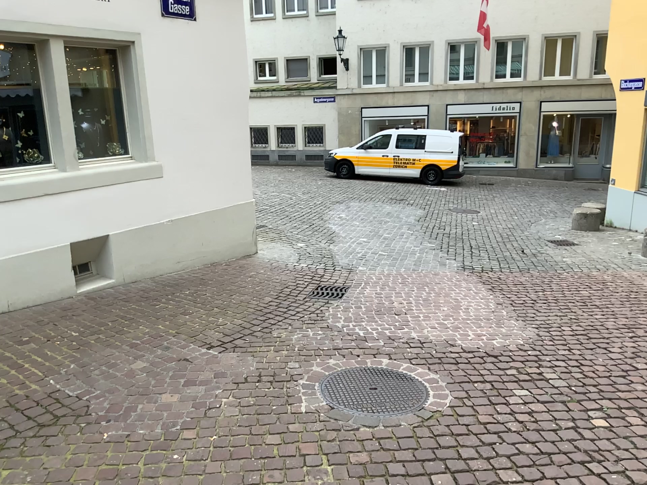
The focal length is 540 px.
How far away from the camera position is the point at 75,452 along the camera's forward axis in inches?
108

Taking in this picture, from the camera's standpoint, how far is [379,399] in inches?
132

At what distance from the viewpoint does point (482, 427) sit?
302 cm

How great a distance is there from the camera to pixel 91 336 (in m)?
4.36

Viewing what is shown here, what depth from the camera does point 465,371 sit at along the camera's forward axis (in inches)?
149

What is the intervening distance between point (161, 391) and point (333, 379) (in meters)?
1.13

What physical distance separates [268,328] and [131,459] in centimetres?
201

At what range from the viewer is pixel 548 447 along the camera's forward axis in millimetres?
2824

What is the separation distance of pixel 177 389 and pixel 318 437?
1076mm

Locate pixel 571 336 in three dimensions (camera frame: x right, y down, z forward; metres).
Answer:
(2.12, 0.78, 4.50)

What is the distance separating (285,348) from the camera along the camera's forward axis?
164 inches

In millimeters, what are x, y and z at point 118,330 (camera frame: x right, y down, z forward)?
(-1663, 736, 4484)

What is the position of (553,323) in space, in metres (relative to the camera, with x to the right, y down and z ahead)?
(2.11, 0.72, 4.81)

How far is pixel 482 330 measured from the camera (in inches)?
182

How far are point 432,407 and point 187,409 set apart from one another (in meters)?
1.48

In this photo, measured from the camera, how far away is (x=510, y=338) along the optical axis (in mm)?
4445
